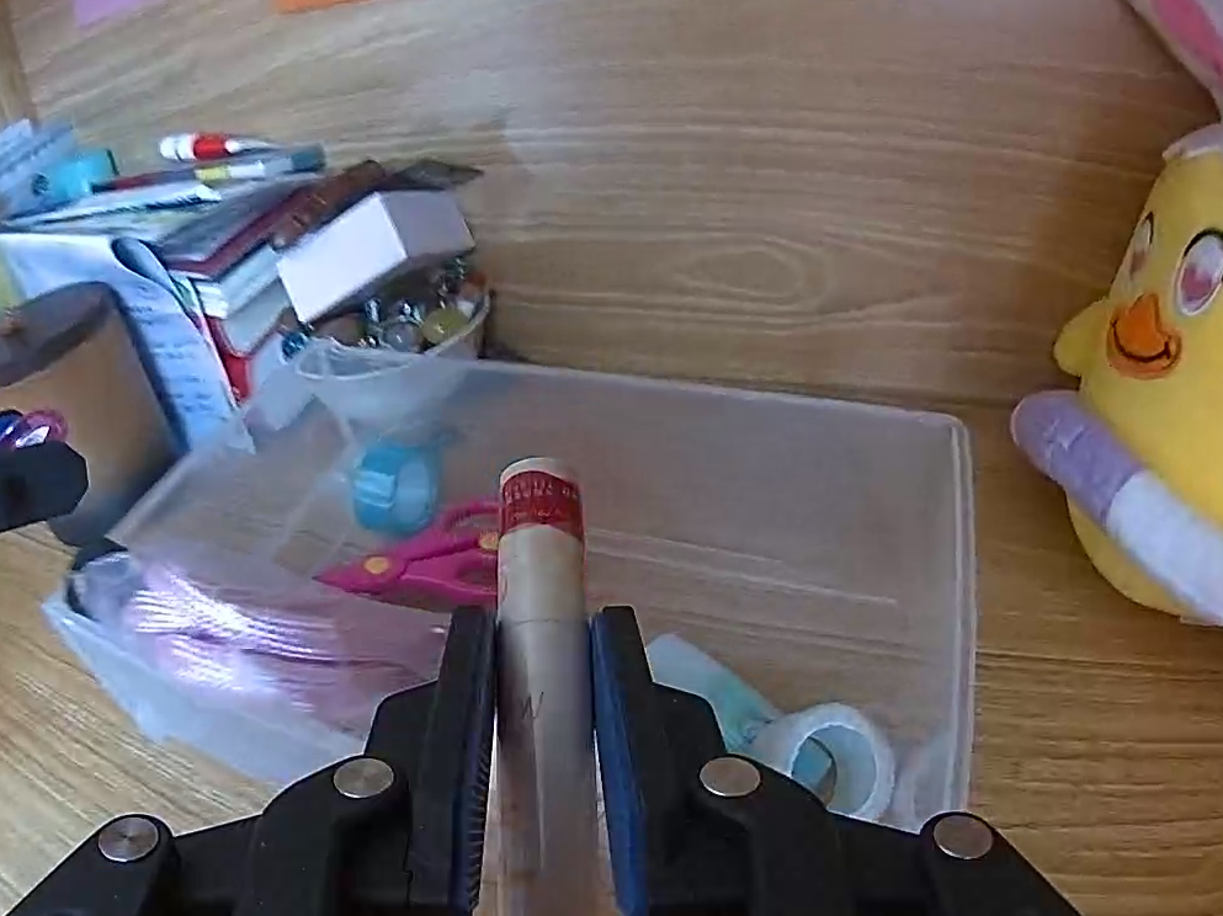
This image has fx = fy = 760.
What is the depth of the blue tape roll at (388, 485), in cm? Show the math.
Real size ~ 3.7 cm
Edges: (350, 487), (437, 491)
Size in pixels = sqrt((437 - 350)**2 + (491 - 487)**2) = 87 px
Depth = focal length * real size / size in pixels = 760 * 3.7 / 87 = 32.3 cm
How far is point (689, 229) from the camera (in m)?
0.35
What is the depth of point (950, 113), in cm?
26.6
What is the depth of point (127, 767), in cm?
24.1
